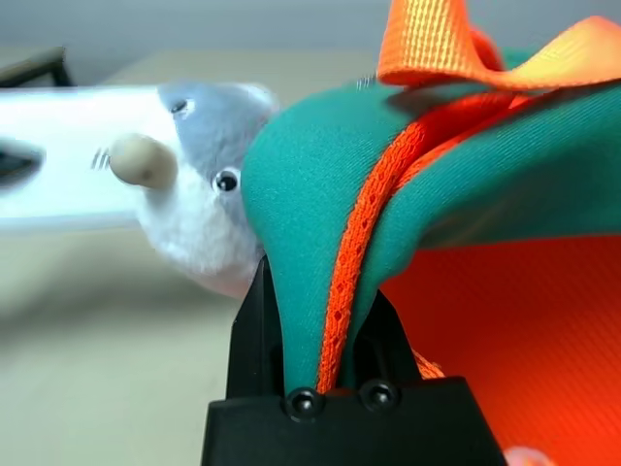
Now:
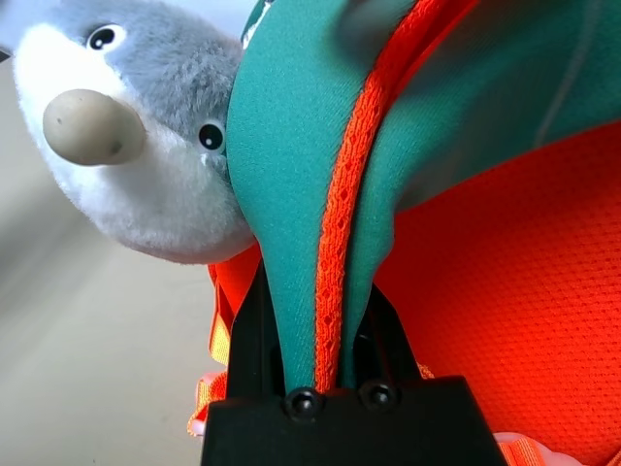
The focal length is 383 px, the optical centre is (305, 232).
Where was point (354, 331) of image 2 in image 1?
on the gripper
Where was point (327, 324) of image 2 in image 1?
moved
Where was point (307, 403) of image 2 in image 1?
on the gripper
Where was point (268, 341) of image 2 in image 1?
on the gripper
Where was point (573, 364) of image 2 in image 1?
out of view
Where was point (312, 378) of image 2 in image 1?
moved
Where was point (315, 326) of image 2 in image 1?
moved
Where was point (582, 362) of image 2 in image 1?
out of view
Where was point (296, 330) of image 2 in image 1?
moved
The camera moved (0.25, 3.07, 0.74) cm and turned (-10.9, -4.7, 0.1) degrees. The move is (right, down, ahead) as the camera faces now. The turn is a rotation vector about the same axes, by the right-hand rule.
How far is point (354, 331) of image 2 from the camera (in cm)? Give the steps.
Match in image 1: it moves with the camera, so can't triangulate
Depth by eye: about 8.5 cm
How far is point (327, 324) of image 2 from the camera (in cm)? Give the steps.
Match in image 1: it moved, so can't triangulate
Depth by eye: about 8.1 cm
